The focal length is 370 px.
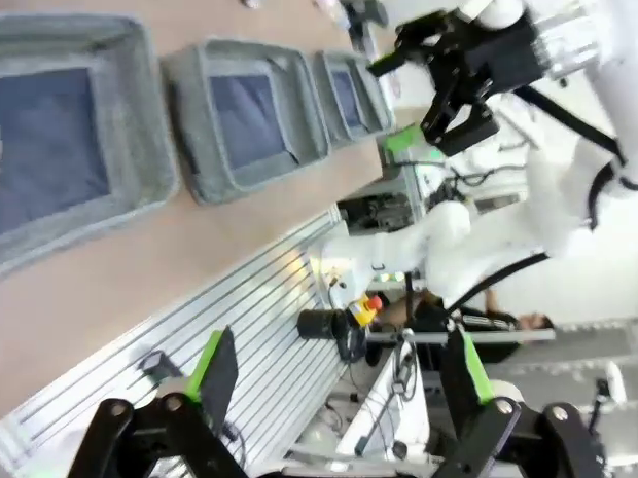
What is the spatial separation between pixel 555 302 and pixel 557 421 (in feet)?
13.461

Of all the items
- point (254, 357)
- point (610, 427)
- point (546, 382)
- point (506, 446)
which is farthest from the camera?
point (546, 382)

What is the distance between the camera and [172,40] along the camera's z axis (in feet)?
1.544

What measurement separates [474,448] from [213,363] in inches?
3.40

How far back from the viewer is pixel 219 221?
54.2 cm

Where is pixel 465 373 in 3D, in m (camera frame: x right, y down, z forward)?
(0.049, 0.045, 0.113)

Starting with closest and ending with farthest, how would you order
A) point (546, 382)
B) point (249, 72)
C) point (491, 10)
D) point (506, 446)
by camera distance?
point (506, 446)
point (491, 10)
point (249, 72)
point (546, 382)

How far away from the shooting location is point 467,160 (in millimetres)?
1885

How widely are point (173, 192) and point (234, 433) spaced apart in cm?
55.0

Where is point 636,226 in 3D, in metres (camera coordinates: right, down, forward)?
(3.044, -0.141, 2.653)

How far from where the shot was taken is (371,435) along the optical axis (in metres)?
0.971

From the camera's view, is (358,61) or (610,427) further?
(610,427)

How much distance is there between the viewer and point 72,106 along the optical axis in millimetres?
338

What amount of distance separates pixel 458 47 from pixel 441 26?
0.063m

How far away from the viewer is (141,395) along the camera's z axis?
0.524 meters

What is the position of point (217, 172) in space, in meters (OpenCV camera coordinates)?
(-0.130, -0.086, 0.462)

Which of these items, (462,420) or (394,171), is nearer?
(462,420)

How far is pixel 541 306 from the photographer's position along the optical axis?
11.246ft

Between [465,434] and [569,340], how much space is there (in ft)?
13.674

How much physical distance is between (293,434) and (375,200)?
196.5 cm

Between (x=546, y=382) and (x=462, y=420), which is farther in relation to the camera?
(x=546, y=382)

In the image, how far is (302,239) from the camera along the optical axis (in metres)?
0.977

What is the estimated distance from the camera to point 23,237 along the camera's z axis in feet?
0.939
